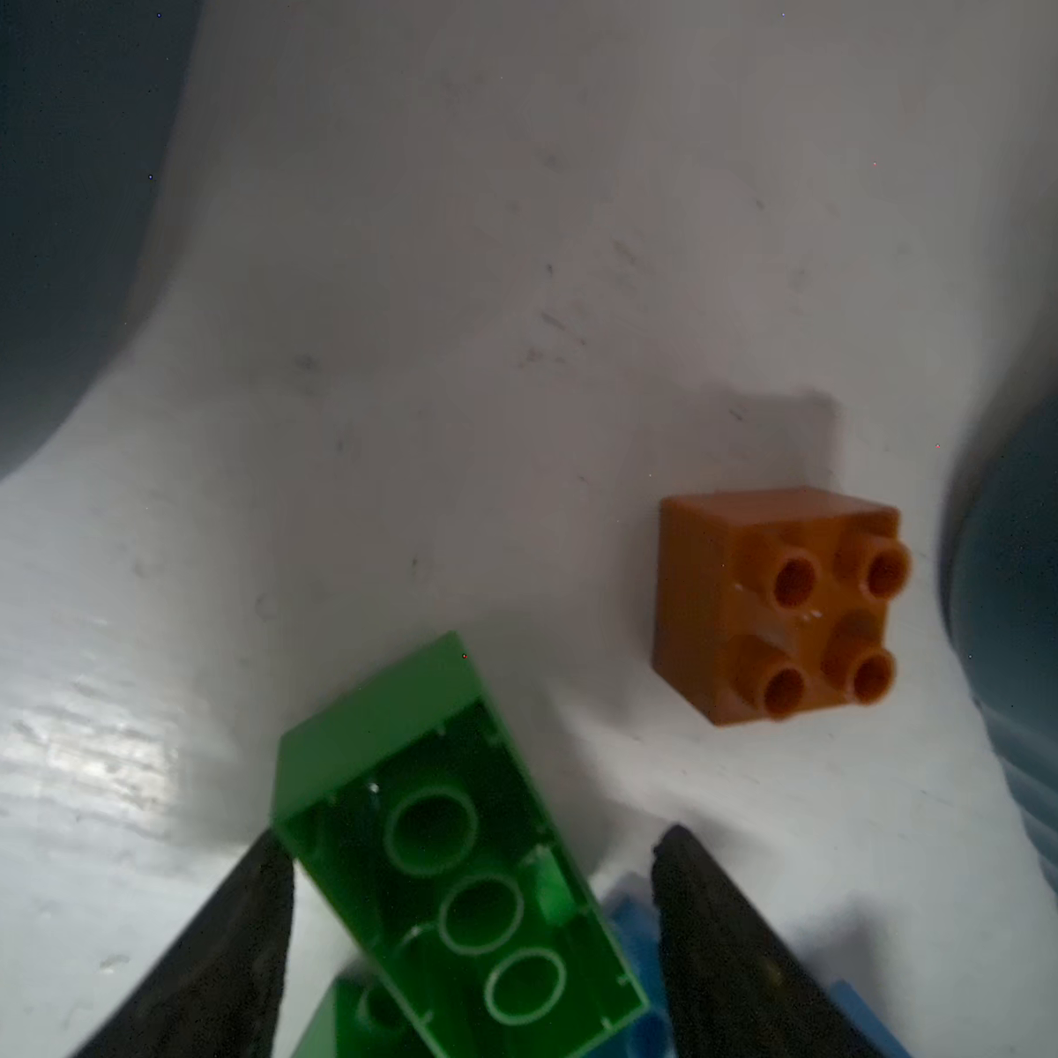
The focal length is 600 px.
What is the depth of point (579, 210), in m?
0.092
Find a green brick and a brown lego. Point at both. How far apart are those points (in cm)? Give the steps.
Green brick: pixel (413, 821), depth ≈ 8.8 cm
Brown lego: pixel (783, 570), depth ≈ 9.1 cm
Gap in the image plane ≈ 6.6 cm
Depth gap = 9.1 - 8.8 = 0.3 cm
Distance = sqrt(gap in the image plane^2 + depth gap^2) = sqrt(6.6^2 + 0.3^2) = 6.6 cm
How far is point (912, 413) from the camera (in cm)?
11.3
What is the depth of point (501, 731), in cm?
8.5
